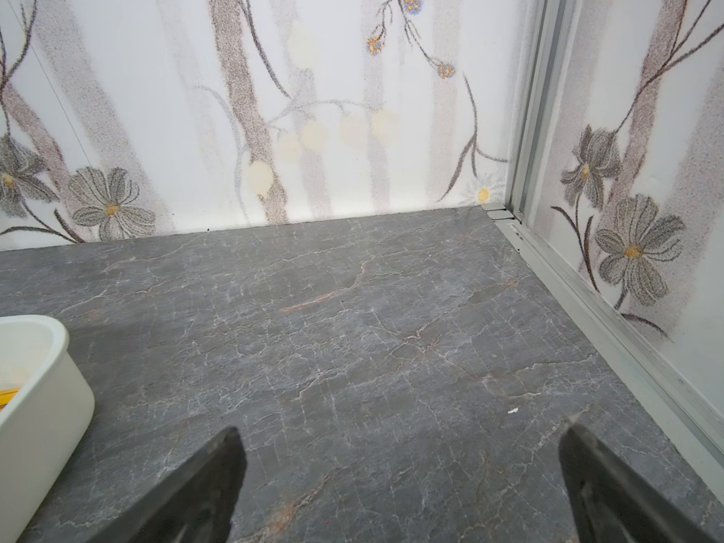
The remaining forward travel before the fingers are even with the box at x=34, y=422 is 2 in.
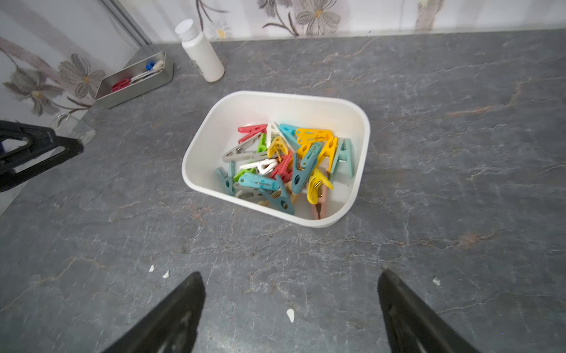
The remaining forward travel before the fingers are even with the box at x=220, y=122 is 11 in.
